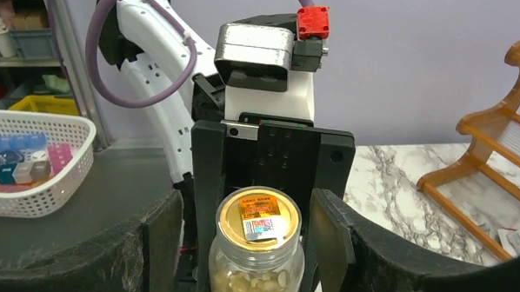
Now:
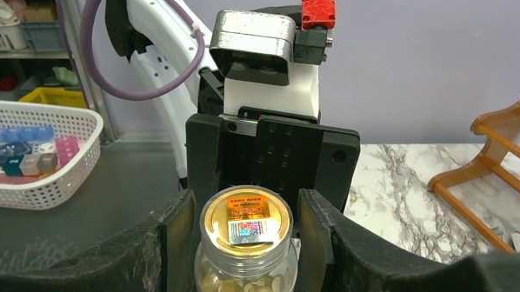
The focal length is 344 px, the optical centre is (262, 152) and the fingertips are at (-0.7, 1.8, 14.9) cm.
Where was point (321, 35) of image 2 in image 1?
[317, 45]
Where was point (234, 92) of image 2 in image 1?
[234, 99]
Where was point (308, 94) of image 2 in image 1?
[304, 99]
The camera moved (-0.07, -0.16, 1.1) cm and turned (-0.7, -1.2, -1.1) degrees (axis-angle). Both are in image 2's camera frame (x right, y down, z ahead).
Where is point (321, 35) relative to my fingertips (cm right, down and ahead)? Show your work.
In image 1: (317, 45)
Lens distortion: small
Corrected for the turn = (317, 45) rotated by (0.7, 1.2, 1.1) degrees = (327, 41)
Shift in x = 327 − 321 = 6 px, too small to triangulate
Estimated depth ≈ 17.7 cm
Right of the camera = (x − centre x) × depth ÷ focal length = (321 − 262) × 17.7 ÷ 344 = 3.0 cm
Down from the camera = (y − centre y) × depth ÷ focal length = (35 − 152) × 17.7 ÷ 344 = -6.0 cm
Offset = (right, down, depth) − fingertips = (3.0, -6.0, 17.7) − (-0.7, 1.8, 14.9) = (3.7, -7.8, 2.8) cm
Between the fingers? no
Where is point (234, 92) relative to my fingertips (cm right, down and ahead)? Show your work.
In image 1: (234, 99)
Lens distortion: small
Corrected for the turn = (234, 99) rotated by (0.7, 1.2, 1.1) degrees = (242, 94)
Shift in x = 242 − 234 = 8 px, too small to triangulate
Estimated depth ≈ 21.5 cm
Right of the camera = (x − centre x) × depth ÷ focal length = (234 − 262) × 21.5 ÷ 344 = -1.8 cm
Down from the camera = (y − centre y) × depth ÷ focal length = (92 − 152) × 21.5 ÷ 344 = -3.8 cm
Offset = (right, down, depth) − fingertips = (-1.8, -3.8, 21.5) − (-0.7, 1.8, 14.9) = (-1.1, -5.6, 6.6) cm
Between the fingers? no
